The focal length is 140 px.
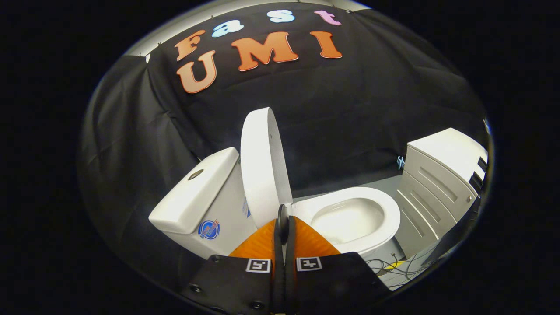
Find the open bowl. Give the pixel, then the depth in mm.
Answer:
(348, 216), 492 mm

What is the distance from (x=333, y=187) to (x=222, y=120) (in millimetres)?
1103

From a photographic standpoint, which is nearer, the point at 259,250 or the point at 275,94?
the point at 259,250

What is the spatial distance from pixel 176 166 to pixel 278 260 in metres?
1.040

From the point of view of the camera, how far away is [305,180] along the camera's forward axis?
1.186m

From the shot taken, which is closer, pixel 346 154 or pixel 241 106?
pixel 241 106

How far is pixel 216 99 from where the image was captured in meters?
0.808

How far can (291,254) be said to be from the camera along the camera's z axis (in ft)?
0.253

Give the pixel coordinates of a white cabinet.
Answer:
[441,179]

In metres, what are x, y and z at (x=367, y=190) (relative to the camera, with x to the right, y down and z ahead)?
(0.327, 0.120, 0.487)

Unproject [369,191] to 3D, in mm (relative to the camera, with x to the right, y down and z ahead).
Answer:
(333, 125, 478)

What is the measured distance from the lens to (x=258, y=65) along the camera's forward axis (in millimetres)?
697

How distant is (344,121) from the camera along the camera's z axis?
0.906 m

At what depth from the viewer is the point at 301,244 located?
9.1 centimetres

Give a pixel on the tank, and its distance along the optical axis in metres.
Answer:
(196,192), 0.233 metres

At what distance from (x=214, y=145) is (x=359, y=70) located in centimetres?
127.7

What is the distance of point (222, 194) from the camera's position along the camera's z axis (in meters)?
0.308

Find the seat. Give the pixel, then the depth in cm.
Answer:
[385,206], 38.9 cm

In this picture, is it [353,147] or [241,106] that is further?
[353,147]

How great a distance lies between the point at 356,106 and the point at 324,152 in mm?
454

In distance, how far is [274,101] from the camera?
83.7 centimetres
